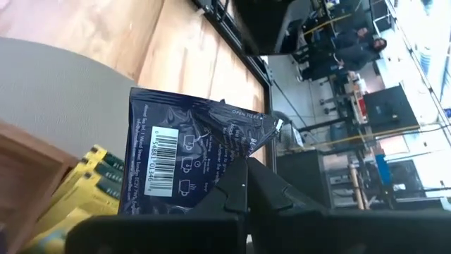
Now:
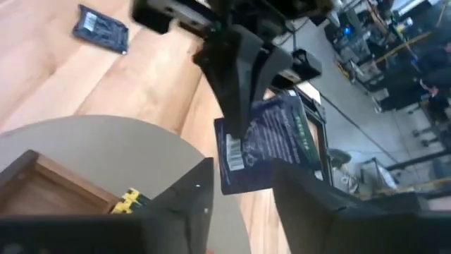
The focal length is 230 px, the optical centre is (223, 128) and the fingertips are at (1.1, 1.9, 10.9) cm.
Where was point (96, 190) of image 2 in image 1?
[46, 149]
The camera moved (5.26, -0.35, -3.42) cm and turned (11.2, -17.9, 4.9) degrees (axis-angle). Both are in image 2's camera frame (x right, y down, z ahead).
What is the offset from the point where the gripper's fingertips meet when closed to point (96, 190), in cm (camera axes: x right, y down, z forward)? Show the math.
In image 1: (46, 149)
Lens distortion: small
Without the rotation = (46, 149) rotated by (-11.2, 17.9, -4.9) degrees = (140, 199)
Disparity in x = 140 - 96 = 44 px
Pixels from centre = 140 - 223 = -83 px
Depth = (focal length * move right - pixels from centre * move ahead) / disparity = (230 * 5.26 - (-83) * (-3.42)) / 44 = (1209.8 - 283.86) / 44 = 925.94 / 44 = 21.0 cm
Right of the camera ~ -11.7 cm
Down from the camera ~ 5.8 cm
From the fingertips = (right, down, depth) - fingertips = (-11.7, 5.8, 21.0) - (1.1, 1.9, 10.9) = (-12.8, 3.9, 10.1) cm
Between the fingers? no
